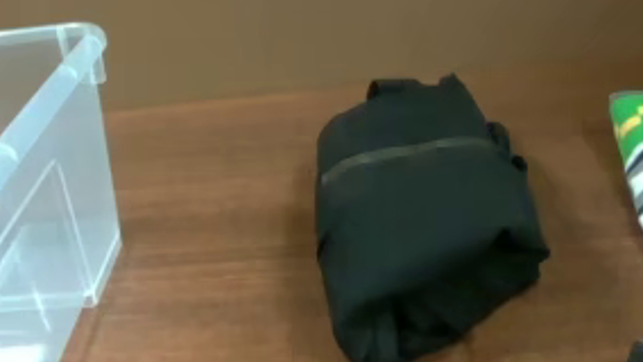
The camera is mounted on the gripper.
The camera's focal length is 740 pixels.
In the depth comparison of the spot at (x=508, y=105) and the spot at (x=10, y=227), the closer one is the spot at (x=10, y=227).
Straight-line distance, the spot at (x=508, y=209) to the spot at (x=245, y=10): 332 millimeters.
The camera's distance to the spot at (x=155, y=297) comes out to 411 millimeters.
